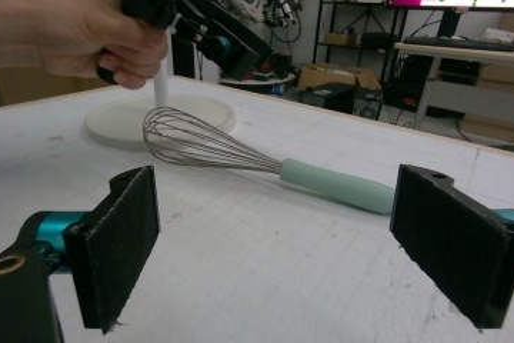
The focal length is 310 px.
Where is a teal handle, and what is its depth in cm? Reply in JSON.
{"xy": [357, 190], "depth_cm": 26.3}
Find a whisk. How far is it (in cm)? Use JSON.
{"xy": [186, 142], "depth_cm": 37.5}
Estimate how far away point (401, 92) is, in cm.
255.6
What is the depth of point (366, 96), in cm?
182.7
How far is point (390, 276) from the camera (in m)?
0.205
